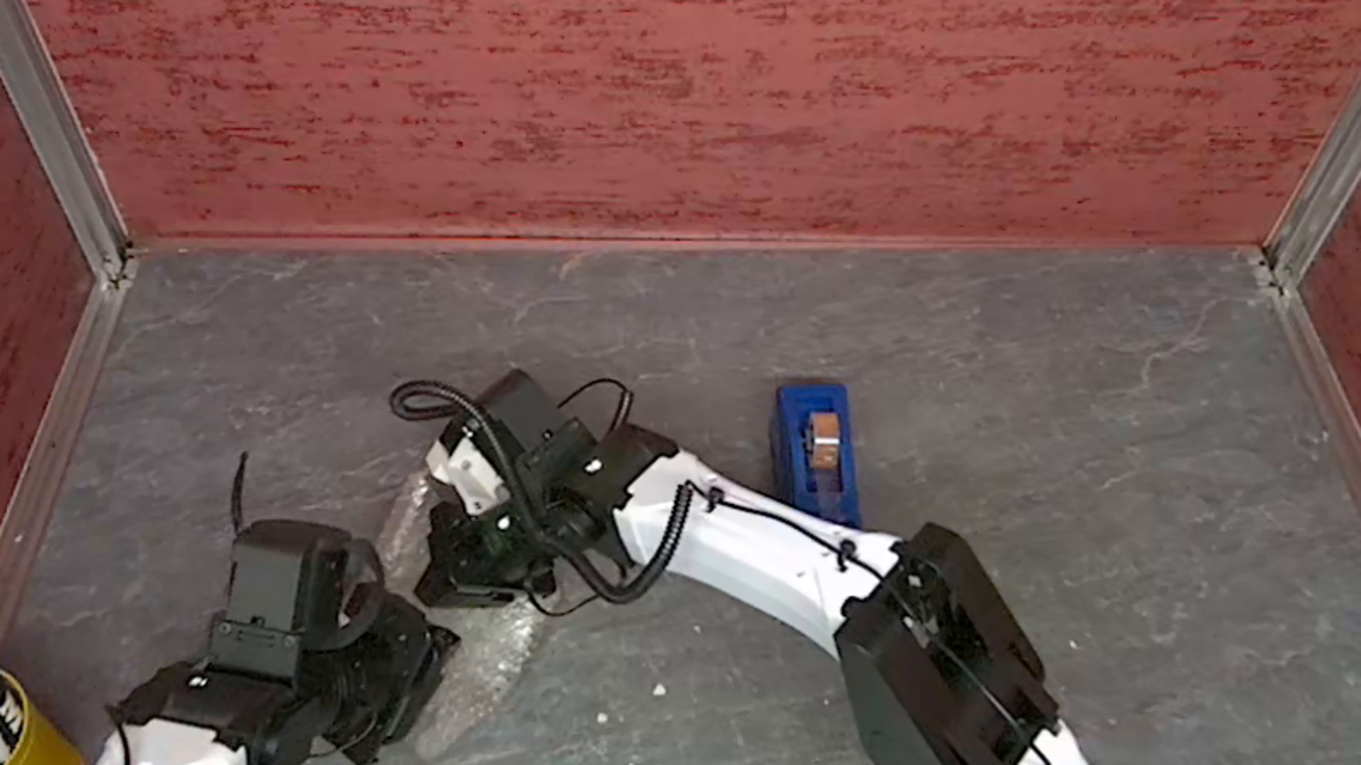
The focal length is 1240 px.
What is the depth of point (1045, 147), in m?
1.17
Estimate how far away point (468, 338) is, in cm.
116.7
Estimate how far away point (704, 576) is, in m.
0.74
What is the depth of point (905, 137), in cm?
115.5
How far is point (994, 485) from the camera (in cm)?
106.2
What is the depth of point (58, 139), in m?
1.14
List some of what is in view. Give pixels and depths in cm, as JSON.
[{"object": "clear bubble wrap sheet", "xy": [489, 642], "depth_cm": 93.6}, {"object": "blue tape dispenser", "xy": [818, 456], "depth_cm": 100.4}]
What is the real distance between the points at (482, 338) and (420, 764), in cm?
41.9
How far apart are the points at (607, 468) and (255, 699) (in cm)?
25.6
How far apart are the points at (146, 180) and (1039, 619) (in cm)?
91.8
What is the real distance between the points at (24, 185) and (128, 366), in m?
0.18
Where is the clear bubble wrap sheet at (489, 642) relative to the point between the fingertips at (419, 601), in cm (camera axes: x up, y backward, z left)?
-2.5, 3.2, -5.9
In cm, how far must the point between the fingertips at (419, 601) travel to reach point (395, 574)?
2.8
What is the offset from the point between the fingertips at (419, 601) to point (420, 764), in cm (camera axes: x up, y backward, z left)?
-10.0, 8.4, -1.7
